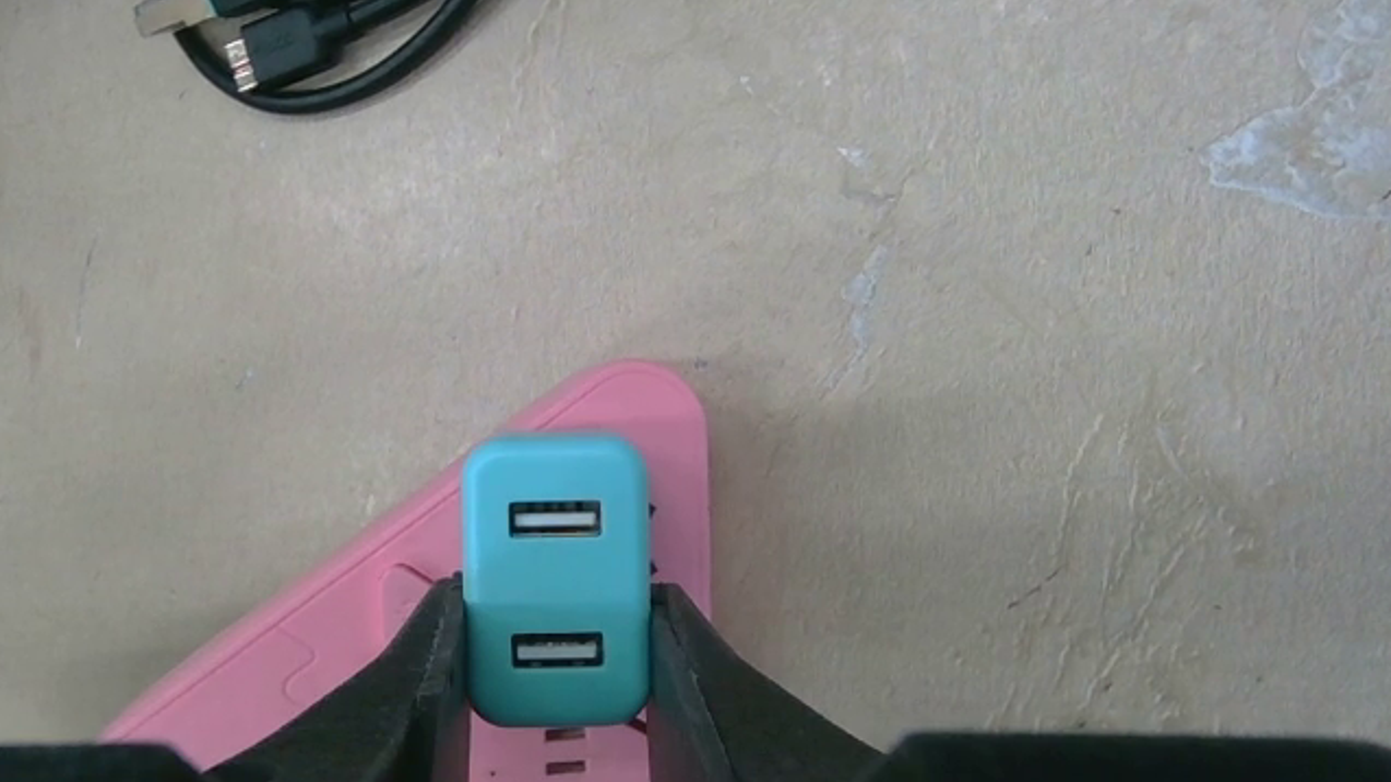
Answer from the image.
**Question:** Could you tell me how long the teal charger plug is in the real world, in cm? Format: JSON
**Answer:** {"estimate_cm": 3.9}

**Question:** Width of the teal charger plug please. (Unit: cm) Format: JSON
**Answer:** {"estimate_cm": 2.5}

